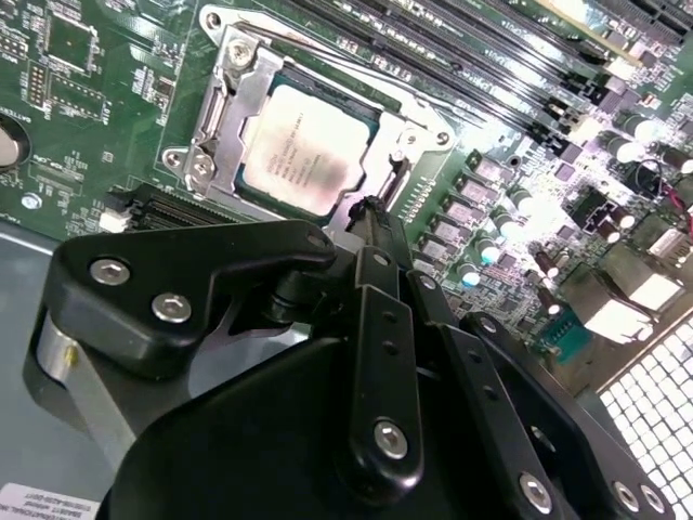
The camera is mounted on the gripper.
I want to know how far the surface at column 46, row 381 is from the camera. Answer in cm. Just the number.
8

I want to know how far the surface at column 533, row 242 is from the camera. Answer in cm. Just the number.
20

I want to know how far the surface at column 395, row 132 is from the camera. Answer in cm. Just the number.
16

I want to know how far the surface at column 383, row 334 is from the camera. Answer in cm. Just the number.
9

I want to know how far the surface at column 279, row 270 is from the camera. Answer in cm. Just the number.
10

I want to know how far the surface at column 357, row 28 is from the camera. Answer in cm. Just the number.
15

